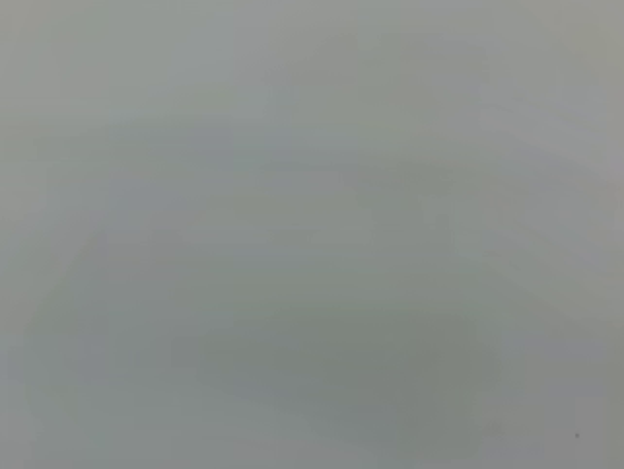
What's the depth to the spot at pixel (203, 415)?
Roughly 19.4 inches
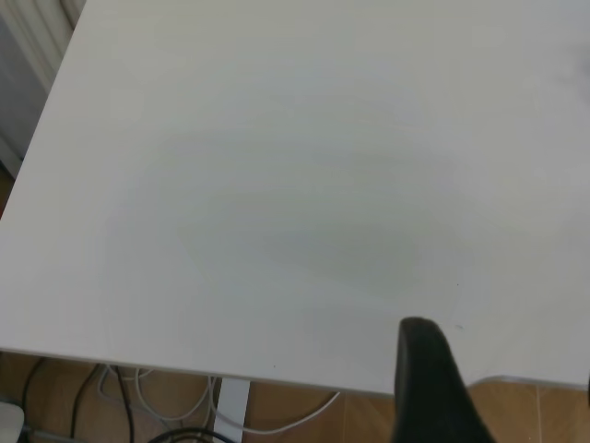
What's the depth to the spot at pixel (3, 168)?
Roughly 53.3 inches
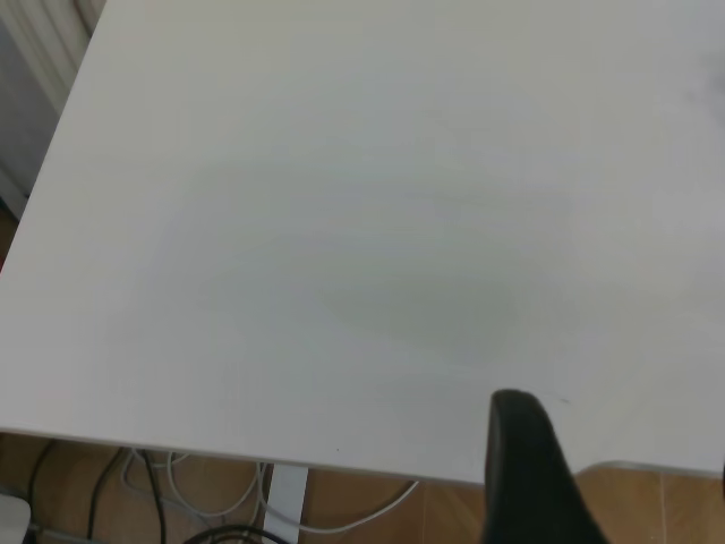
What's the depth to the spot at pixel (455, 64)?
Roughly 24.0 inches
